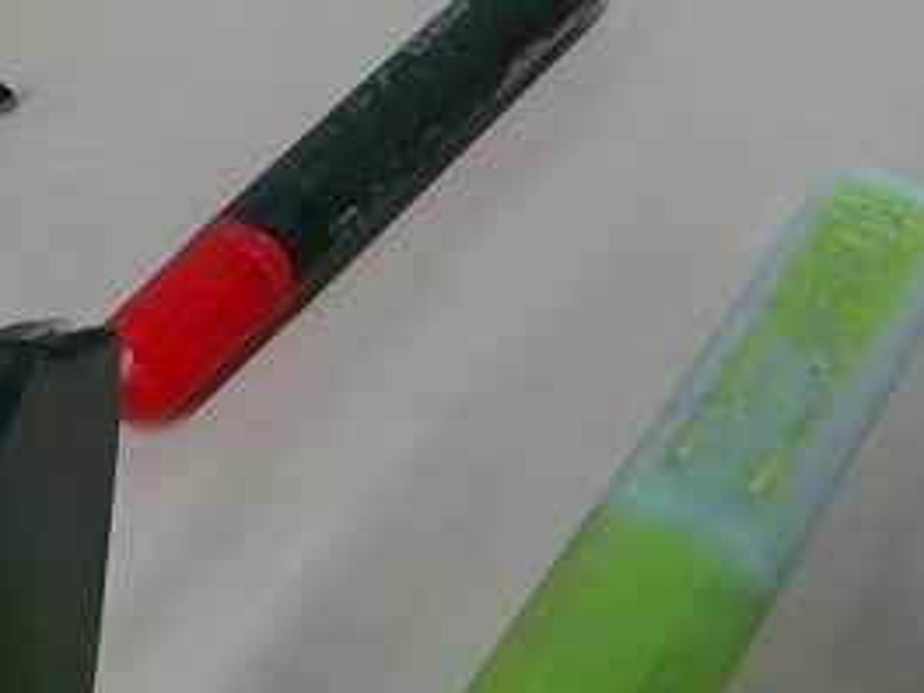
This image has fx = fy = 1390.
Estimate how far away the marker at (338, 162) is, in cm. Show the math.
Physical size ≈ 1.9 cm
Edge pixels: (309, 131), (393, 220)
Apparent size = √((393 − 309)² + (220 − 131)²) = 122 px
Depth = focal length × physical size ÷ apparent size = 1390 × 1.9 ÷ 122 = 21.6 cm
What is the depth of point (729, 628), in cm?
16.4
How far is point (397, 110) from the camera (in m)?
0.223
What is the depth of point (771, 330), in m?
0.191
